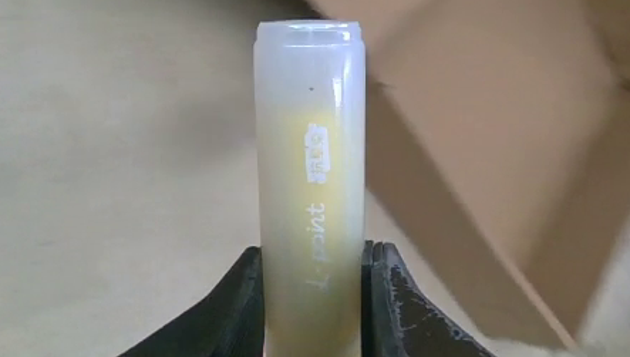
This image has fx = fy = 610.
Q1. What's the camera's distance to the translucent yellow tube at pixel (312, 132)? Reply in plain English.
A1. Measured from the camera, the translucent yellow tube at pixel (312, 132) is 0.118 m away.

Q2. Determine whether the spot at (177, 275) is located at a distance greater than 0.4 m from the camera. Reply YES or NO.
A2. NO

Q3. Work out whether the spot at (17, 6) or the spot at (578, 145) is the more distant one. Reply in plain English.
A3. Of the spot at (17, 6) and the spot at (578, 145), the more remote from the camera is the spot at (578, 145).

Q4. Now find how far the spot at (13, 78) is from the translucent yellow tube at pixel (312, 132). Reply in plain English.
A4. The spot at (13, 78) lies at a distance from the translucent yellow tube at pixel (312, 132) of about 0.169 m.

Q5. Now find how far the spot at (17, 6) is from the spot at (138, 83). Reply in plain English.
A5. Going straight from the spot at (138, 83) to the spot at (17, 6) covers 0.053 m.

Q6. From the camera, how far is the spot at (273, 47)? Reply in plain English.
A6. The spot at (273, 47) appears at a camera distance of 0.116 m.

